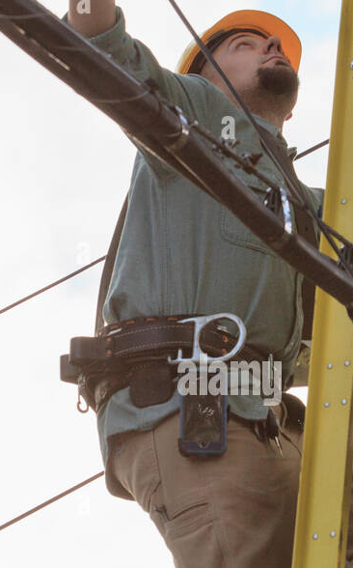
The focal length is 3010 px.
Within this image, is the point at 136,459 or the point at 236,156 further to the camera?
the point at 136,459

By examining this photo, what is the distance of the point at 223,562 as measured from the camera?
284 inches

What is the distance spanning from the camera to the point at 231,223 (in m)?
8.03

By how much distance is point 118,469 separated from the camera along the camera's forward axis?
779cm

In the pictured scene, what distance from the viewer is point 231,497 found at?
7.32 meters

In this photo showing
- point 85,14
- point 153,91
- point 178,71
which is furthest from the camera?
point 178,71

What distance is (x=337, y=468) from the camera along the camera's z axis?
7044 mm

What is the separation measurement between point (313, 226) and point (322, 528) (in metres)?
0.91

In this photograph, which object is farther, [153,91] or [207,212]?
[207,212]

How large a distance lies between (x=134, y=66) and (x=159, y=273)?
56cm

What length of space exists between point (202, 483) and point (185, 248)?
80 cm

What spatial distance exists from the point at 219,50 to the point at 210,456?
2.11 metres

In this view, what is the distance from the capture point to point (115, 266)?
817 cm

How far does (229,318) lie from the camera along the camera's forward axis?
7.45 m

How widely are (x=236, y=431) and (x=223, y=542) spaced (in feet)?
1.35

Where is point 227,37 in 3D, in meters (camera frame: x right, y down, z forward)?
(0.15, -0.75, 9.21)

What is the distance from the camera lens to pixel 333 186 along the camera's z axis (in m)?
7.92

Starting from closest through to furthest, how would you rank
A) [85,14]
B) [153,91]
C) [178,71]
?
[153,91] → [85,14] → [178,71]

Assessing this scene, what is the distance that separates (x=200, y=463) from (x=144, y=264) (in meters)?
0.76

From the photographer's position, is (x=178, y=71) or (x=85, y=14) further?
(x=178, y=71)

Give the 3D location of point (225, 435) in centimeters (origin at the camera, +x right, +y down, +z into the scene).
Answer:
(12, 37, 740)

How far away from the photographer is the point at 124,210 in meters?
8.38

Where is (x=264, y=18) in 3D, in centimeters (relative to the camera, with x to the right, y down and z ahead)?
(27, -81, 931)
